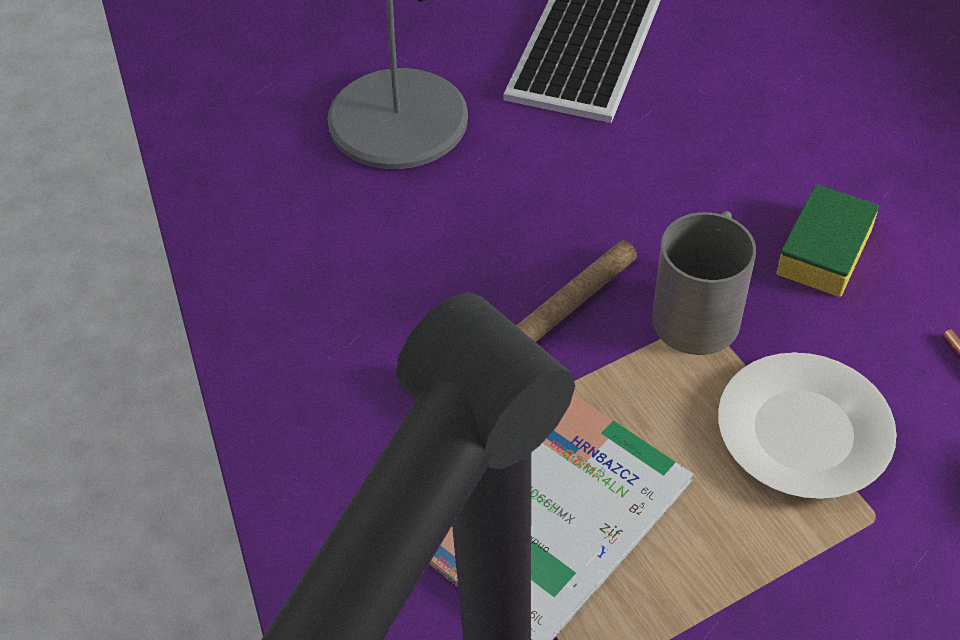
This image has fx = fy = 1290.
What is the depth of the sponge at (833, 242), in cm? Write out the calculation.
Real size ~ 7.1 cm
Endpoints: (795, 225), (860, 254)
Size in pixels = sqrt((860 - 795)**2 + (254 - 225)**2) = 71 px
Distance = focal length * real size / size in pixels = 1290 * 7.1 / 71 = 129.0 cm
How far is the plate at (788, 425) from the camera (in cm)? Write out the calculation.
Real size ~ 16.1 cm
Endpoints: (719, 425), (894, 425)
Size in pixels = 894 - 719 = 175 px
Distance = focal length * real size / size in pixels = 1290 * 16.1 / 175 = 118.7 cm
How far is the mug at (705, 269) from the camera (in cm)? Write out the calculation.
Real size ~ 13.8 cm
Endpoints: (694, 354), (713, 213)
Size in pixels = sqrt((713 - 694)**2 + (354 - 213)**2) = 142 px
Distance = focal length * real size / size in pixels = 1290 * 13.8 / 142 = 125.4 cm
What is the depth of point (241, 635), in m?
1.998
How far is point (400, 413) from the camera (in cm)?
123.4
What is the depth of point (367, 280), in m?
1.340
